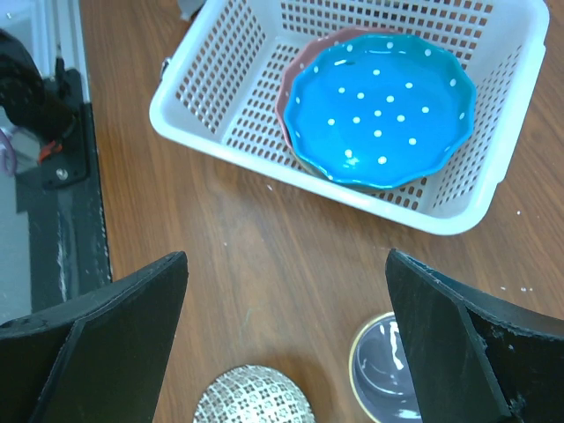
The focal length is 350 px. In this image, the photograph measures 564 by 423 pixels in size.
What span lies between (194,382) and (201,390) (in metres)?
0.01

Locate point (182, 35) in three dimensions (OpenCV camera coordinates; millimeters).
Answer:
(-164, -280, 531)

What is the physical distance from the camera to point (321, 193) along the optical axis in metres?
0.31

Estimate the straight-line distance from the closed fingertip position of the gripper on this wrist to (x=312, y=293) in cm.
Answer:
25.0

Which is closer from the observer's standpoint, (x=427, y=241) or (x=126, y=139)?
(x=427, y=241)

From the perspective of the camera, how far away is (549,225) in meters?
0.36

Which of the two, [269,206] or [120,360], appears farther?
[269,206]

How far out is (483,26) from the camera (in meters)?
0.36

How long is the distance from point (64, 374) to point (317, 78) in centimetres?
39.7

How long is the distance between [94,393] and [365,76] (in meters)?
0.40

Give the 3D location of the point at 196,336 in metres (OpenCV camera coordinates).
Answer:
(-0.107, 0.137, 0.398)

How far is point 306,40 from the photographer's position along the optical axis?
0.48 m

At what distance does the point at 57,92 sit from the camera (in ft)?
1.71

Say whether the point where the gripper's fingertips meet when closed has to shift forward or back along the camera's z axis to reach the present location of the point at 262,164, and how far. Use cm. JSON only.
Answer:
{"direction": "forward", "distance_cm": 17.5}

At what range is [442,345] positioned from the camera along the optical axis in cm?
9.5

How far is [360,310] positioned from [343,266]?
0.05 metres

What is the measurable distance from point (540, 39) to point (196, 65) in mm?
344

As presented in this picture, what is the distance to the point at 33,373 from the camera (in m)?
0.06

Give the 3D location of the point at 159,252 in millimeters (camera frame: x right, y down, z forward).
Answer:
(-162, 45, 435)

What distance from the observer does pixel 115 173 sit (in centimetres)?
48.1

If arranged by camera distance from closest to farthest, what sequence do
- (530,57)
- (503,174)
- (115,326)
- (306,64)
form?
(115,326) → (503,174) → (530,57) → (306,64)

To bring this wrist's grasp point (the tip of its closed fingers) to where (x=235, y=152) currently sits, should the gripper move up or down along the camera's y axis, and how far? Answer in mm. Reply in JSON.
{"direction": "up", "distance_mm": 80}

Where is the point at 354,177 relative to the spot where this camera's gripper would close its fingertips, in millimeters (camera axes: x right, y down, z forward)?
(68, -58, 203)

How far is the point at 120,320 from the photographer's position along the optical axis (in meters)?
0.09

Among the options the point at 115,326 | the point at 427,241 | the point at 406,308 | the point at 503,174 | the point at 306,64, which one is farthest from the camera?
the point at 306,64

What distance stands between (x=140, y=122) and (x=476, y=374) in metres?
0.52
